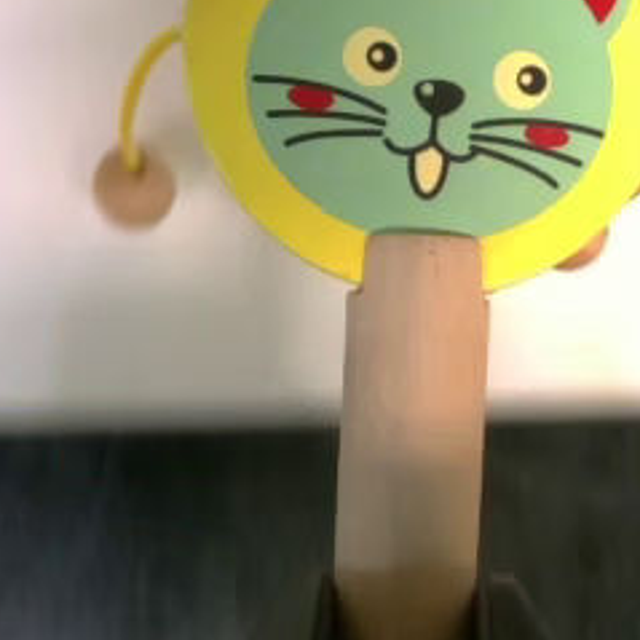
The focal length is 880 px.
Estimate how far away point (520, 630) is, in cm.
8.3
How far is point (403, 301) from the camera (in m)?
0.09
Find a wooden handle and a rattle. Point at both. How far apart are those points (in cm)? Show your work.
Wooden handle: pixel (411, 472), depth ≈ 8.5 cm
Rattle: pixel (427, 30), depth ≈ 8.2 cm
Offset in the image plane ≈ 4.2 cm
Depth offset = 8.5 - 8.2 = 0.3 cm
Distance = √(offset in the image plane² + depth offset²) = √(4.2² + 0.3²) = 4.2 cm
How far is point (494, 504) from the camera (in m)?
0.24
